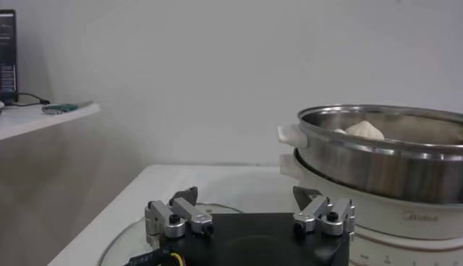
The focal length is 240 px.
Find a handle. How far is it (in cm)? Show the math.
Location: (291, 136)
Edge pixels: (278, 136), (306, 136)
Apparent size = 306 - 278 = 28 px
Actual size ~ 4.4 cm
Depth = focal length * actual size / apparent size = 240 * 4.4 / 28 = 37.7 cm
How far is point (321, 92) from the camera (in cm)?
68.9
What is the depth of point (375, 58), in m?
0.654
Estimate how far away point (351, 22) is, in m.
0.631
